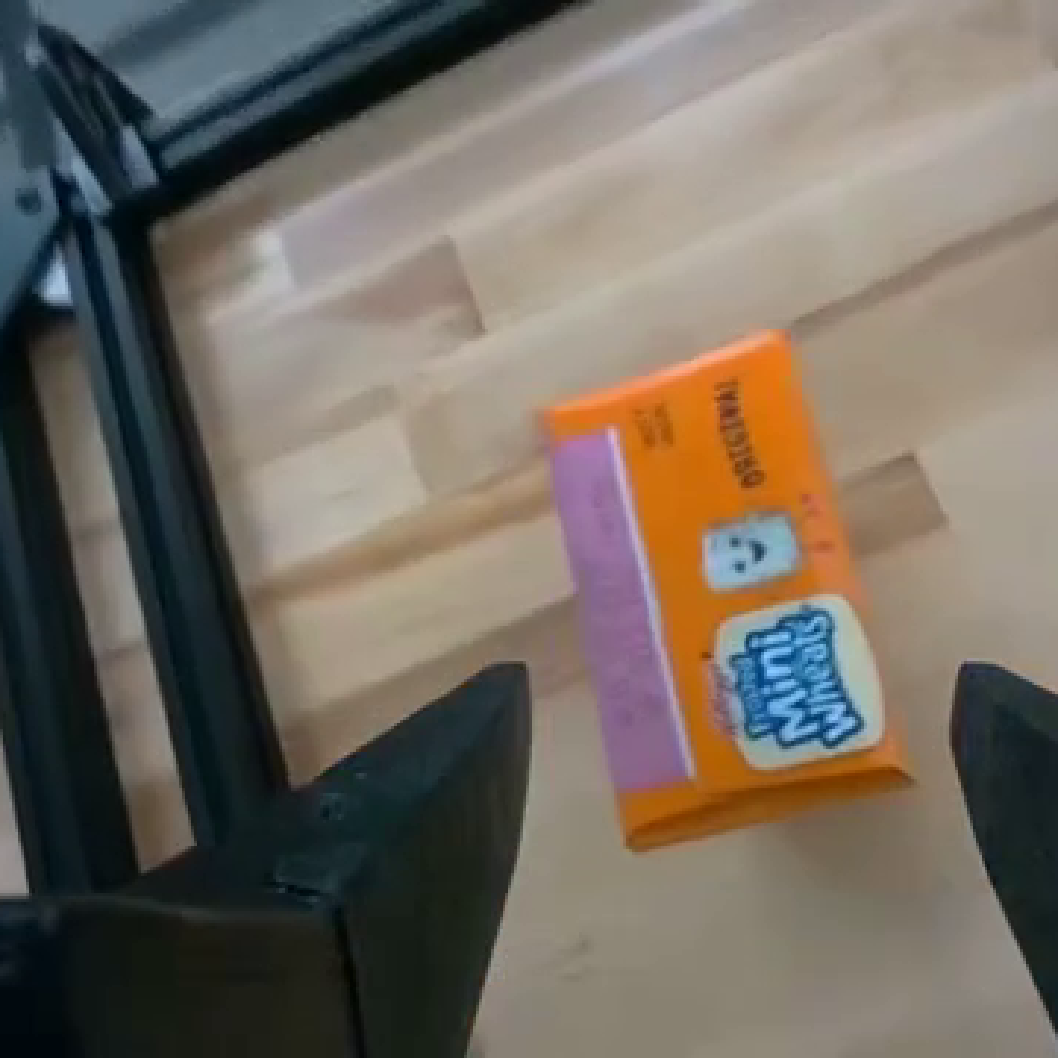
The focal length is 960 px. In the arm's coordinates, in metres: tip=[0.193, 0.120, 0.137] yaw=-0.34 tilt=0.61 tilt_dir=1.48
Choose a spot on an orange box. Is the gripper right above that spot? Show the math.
Orange box: pixel (724, 633)
Spot straight below the gripper: (763, 717)
Gap right in the image ≈ -0.005 m
Gap up in the image ≈ 0.012 m
Image right, in the arm's axes = (cos(yaw), sin(yaw)) = (cos(-0.34), sin(-0.34)) = (0.943, -0.333)
Image up, in the arm's axes = (-sin(yaw), cos(yaw)) = (0.333, 0.943)
Move = gap right × image right + gap up × image up = -0.005 × (0.943, -0.333) + 0.012 × (0.333, 0.943) = (-0.001, 0.013) m
New position = tip + move = (0.193, 0.120) + (-0.001, 0.013) = (0.192, 0.133) m
Distance to move = √((-0.001)² + 0.013²) = 0.013 m
Lined up (within 0.02 m)? 0.013 < 0.02, so yes
